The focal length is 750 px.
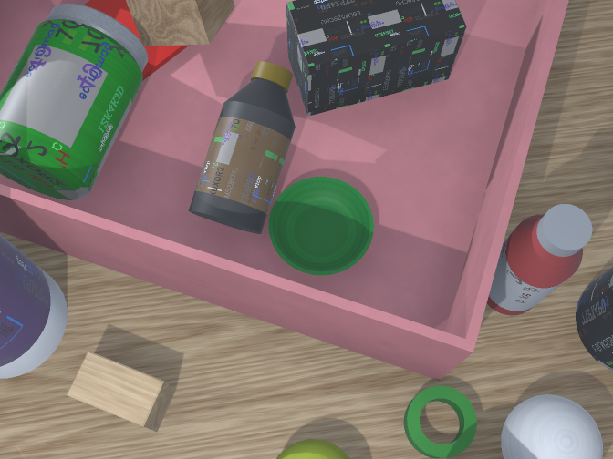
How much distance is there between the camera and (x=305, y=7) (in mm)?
571

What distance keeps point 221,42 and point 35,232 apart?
0.23 m

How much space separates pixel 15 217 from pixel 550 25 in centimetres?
39.9

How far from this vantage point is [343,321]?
48.7cm

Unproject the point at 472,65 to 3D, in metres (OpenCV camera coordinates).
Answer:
(0.143, -0.142, 0.645)

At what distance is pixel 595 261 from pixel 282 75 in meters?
0.28

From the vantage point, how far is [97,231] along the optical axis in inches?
19.08

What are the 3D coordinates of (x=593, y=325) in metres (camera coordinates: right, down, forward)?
(0.205, 0.069, 0.536)

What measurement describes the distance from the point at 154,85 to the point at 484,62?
282 millimetres

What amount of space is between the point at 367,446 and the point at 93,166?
0.29 m

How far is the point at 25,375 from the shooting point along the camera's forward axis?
561 mm

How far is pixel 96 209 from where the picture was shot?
0.60m

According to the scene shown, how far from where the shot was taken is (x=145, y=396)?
50.7 cm

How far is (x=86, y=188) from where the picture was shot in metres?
0.56

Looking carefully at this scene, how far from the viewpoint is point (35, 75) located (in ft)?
1.77

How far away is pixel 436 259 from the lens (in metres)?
0.59

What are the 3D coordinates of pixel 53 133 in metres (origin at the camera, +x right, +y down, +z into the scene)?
(-0.176, -0.067, 0.529)
